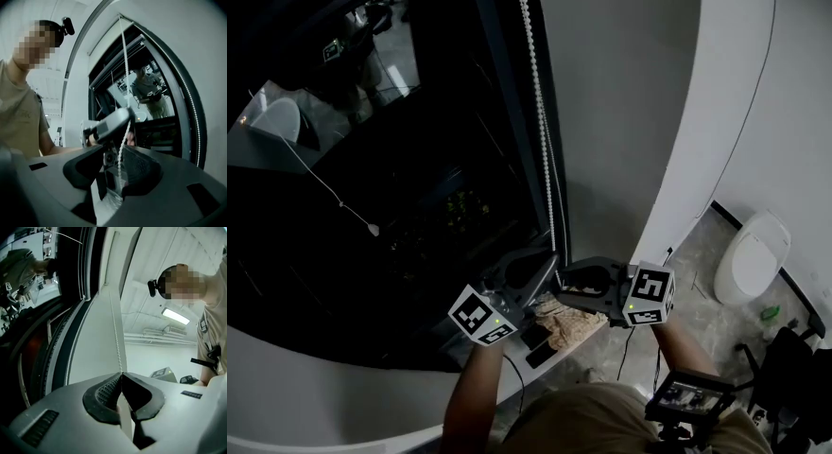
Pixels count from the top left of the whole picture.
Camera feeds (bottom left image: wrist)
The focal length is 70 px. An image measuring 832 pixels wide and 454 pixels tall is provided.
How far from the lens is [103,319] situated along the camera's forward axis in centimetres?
42.1

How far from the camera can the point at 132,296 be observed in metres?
1.276

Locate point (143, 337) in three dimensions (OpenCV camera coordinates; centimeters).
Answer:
(94.6, -9.1, 195.4)

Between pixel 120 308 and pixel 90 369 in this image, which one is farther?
pixel 120 308

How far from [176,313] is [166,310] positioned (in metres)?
0.336

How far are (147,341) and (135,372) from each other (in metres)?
1.146

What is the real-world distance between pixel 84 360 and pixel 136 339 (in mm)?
2021

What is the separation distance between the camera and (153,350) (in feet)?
7.153

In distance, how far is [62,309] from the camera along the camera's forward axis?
323 mm

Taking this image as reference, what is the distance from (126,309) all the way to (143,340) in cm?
121.9

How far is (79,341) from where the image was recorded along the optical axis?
311mm

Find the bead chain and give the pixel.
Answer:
(117, 342)

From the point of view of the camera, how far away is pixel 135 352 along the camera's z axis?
2.080m

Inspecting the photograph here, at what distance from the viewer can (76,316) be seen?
35.3 centimetres

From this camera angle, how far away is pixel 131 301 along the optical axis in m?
1.367

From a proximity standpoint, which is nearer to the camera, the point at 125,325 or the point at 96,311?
the point at 96,311

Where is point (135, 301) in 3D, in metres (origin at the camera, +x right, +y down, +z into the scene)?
(0.504, -0.908, 1.367)

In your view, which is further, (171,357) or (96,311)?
(171,357)
